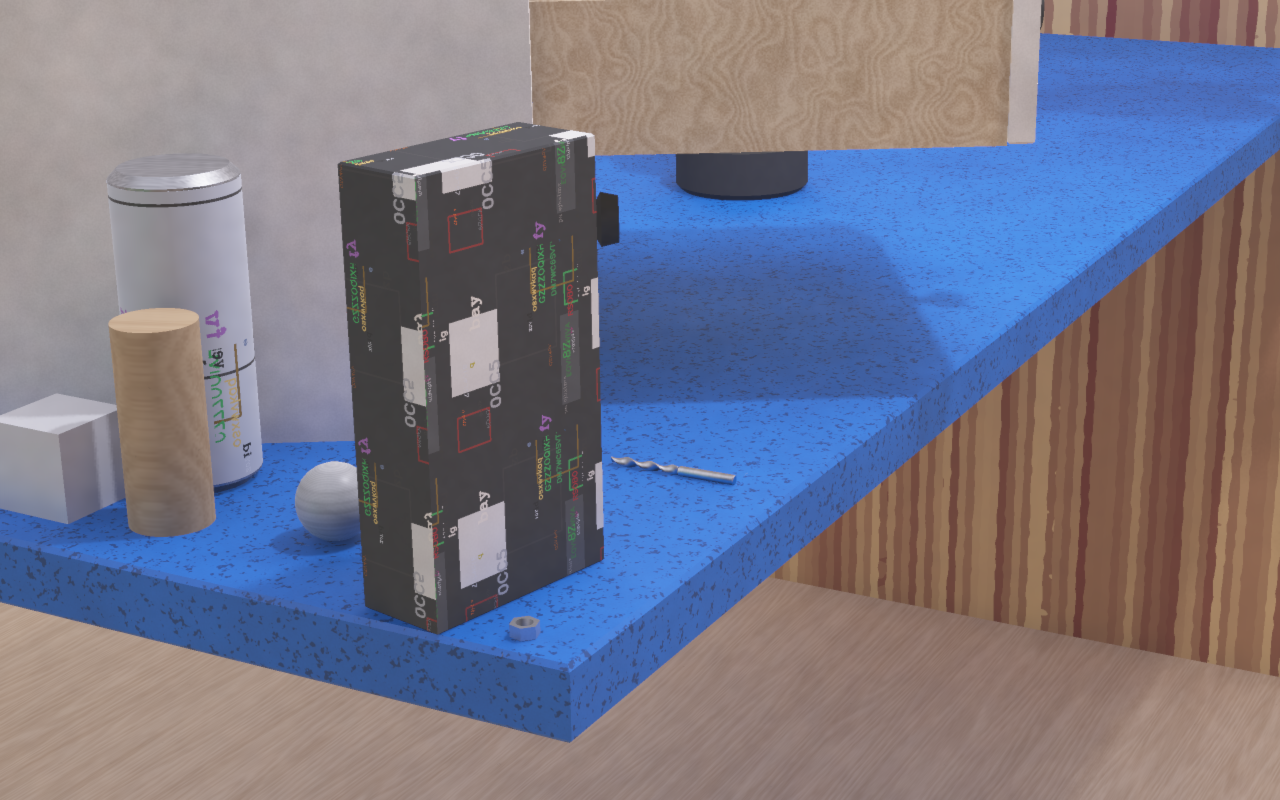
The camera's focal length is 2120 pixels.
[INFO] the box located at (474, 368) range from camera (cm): 73.0
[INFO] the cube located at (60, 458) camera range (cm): 84.0
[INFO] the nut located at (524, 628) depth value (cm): 73.6
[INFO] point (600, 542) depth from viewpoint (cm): 80.1
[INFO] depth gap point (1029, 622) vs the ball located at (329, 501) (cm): 135.9
